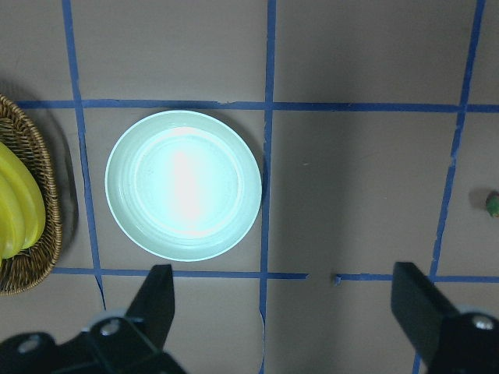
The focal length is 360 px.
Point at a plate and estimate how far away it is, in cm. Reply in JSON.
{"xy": [184, 182], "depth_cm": 47.3}
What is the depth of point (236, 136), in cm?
44.0
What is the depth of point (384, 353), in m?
0.554
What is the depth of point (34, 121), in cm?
46.1
